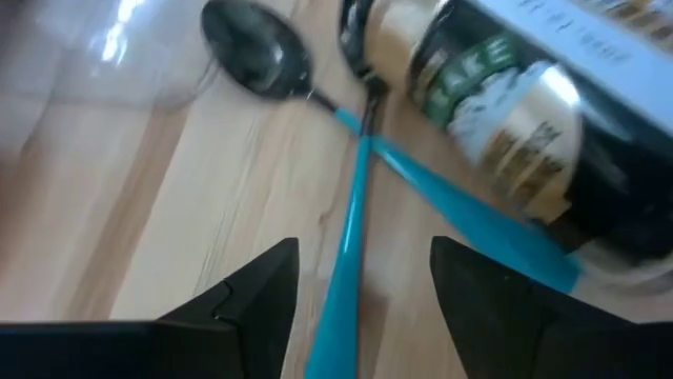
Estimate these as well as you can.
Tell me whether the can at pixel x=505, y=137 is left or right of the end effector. Right
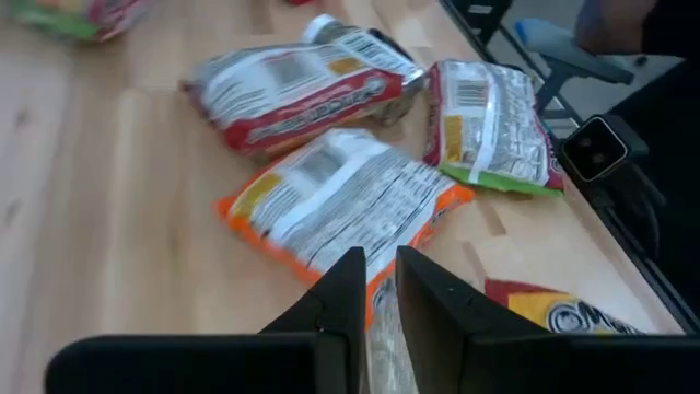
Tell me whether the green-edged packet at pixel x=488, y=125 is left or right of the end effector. Right
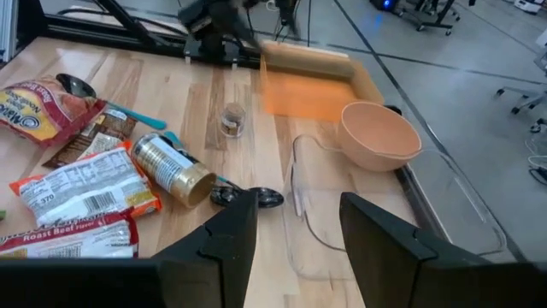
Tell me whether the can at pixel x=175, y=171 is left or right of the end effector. Left
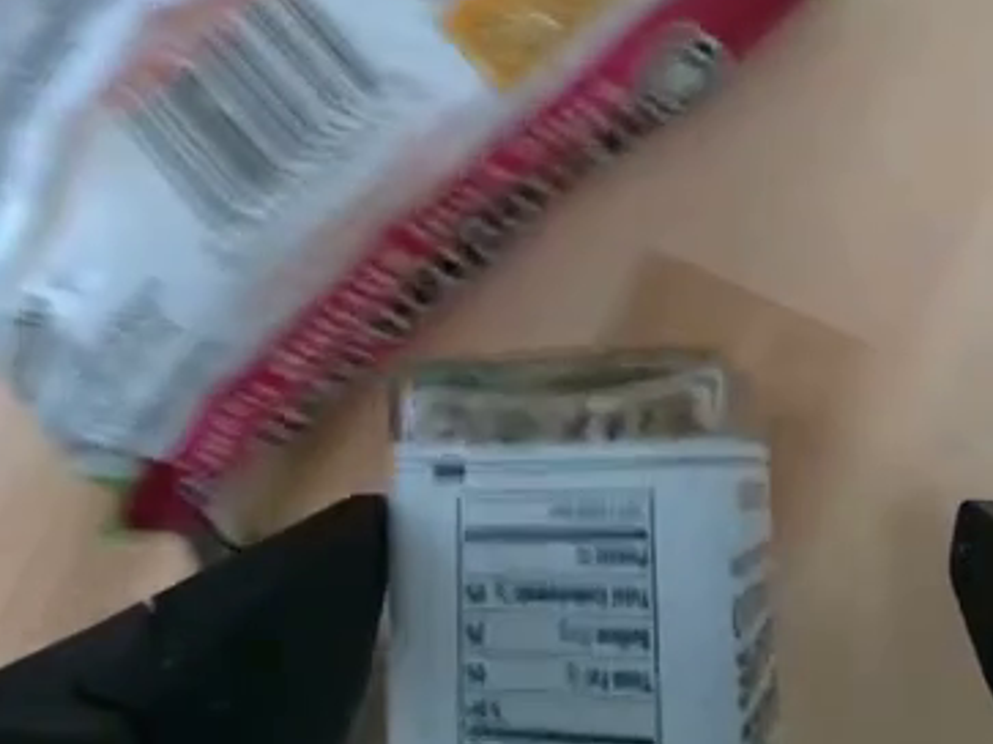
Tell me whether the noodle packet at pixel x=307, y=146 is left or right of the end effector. Left
